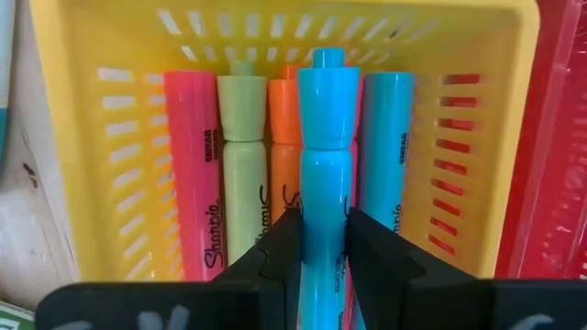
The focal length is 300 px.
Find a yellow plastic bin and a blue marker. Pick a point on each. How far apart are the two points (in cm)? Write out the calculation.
Yellow plastic bin: pixel (113, 41), depth: about 7.4 cm
Blue marker: pixel (326, 82), depth: about 8.2 cm
Difference across the image: about 5.5 cm
Depth difference = 8.2 - 7.4 = 0.8 cm
Straight-line distance = sqrt(difference across the image^2 + depth difference^2) = sqrt(5.5^2 + 0.8^2) = 5.6 cm
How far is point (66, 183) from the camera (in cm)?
6.6
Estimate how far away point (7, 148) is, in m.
0.114
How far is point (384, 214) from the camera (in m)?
0.116
